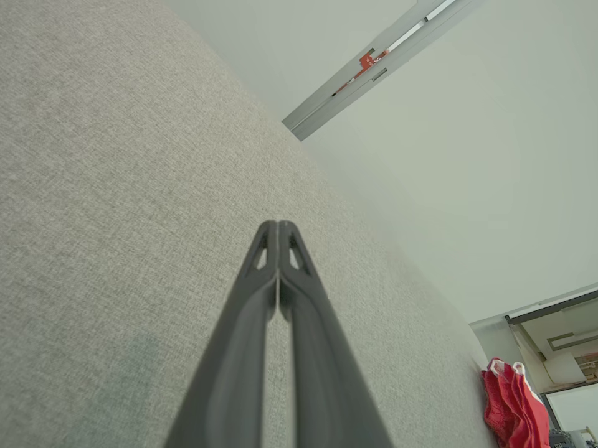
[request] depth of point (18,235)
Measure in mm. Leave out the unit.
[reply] 119
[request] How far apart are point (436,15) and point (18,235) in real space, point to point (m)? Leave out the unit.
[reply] 0.724
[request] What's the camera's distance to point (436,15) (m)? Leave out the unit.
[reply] 0.580
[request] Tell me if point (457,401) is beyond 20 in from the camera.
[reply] no
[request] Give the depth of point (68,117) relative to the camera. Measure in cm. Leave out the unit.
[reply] 15.9
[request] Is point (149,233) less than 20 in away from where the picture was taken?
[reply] yes
